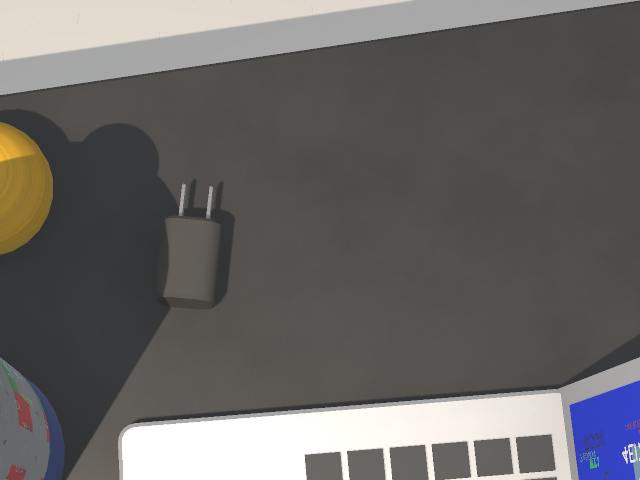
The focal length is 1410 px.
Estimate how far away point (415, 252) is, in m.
0.67
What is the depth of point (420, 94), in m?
0.69
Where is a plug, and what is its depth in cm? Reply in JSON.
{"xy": [189, 259], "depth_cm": 63.7}
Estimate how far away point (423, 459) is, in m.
0.63
